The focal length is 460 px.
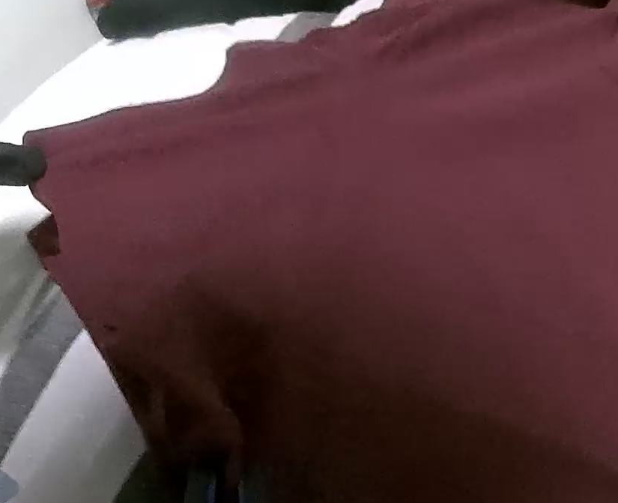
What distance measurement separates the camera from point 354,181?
0.581 feet

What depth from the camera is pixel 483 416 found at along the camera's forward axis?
11.4cm

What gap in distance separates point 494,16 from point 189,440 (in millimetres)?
278

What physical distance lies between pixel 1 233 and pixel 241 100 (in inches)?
6.67

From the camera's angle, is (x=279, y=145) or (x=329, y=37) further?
(x=329, y=37)

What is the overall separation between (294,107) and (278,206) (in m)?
0.07

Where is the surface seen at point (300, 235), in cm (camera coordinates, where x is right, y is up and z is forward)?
(-0.3, 0.6, 16.5)

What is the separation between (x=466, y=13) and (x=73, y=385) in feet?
0.94

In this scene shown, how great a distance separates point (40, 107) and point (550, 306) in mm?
432

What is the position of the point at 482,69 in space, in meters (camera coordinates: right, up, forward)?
(0.090, 0.095, 0.211)

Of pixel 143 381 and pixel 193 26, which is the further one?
pixel 193 26

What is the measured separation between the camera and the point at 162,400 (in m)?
0.13

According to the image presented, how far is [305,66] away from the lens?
9.38 inches

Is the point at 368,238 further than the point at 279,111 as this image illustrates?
No

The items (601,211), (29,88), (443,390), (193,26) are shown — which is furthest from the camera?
(29,88)

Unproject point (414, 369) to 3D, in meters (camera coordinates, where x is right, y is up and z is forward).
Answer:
(0.030, -0.032, 0.126)

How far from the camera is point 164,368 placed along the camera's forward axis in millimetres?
138

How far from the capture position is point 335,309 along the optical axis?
0.14 meters

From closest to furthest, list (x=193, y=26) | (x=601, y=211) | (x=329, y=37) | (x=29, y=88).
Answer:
1. (x=601, y=211)
2. (x=329, y=37)
3. (x=193, y=26)
4. (x=29, y=88)

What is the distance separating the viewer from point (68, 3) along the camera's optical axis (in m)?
1.46

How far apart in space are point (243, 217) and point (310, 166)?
3.6 cm

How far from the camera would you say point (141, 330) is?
0.15 m

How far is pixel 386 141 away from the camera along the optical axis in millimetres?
188
